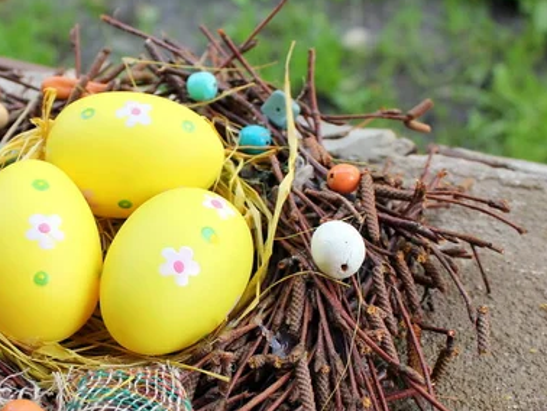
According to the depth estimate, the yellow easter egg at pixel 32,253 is 435 mm from the camera.
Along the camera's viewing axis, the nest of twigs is 440 mm out.
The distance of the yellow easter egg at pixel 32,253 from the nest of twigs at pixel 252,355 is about 75 mm.
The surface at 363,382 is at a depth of 437 mm.
